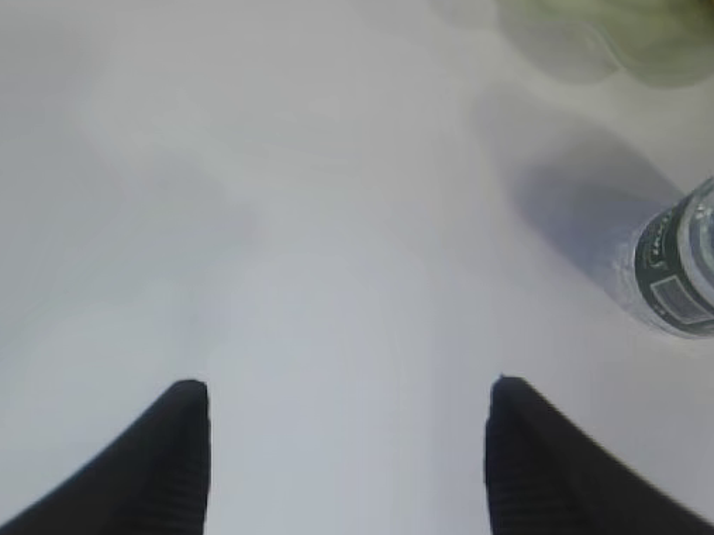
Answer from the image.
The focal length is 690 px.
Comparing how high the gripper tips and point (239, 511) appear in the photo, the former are higher.
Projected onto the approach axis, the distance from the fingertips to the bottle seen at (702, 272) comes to 12.3 centimetres.
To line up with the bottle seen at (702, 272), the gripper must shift right.
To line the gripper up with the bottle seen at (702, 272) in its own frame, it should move 12.5 centimetres right and 2.3 centimetres down.
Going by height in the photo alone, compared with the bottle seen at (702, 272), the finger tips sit lower.
